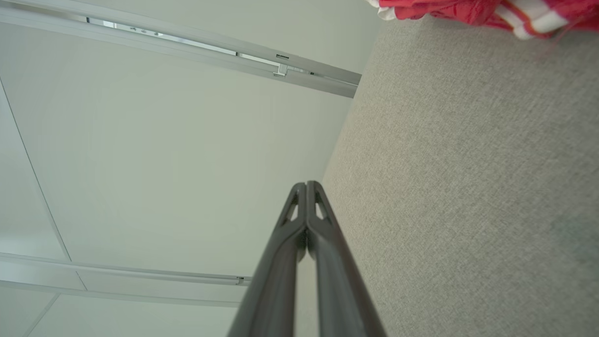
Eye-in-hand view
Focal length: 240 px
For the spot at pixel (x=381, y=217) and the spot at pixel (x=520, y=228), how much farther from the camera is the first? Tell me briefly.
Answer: Just about 4.8 inches.
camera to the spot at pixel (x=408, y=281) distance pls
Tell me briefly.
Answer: 8.0 inches, roughly.
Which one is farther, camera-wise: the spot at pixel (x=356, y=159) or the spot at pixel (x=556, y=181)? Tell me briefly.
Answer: The farther one is the spot at pixel (x=356, y=159).
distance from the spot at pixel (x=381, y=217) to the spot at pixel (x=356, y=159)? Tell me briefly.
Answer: ~4.3 inches
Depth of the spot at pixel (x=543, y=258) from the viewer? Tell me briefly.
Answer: 4.6 inches or so.
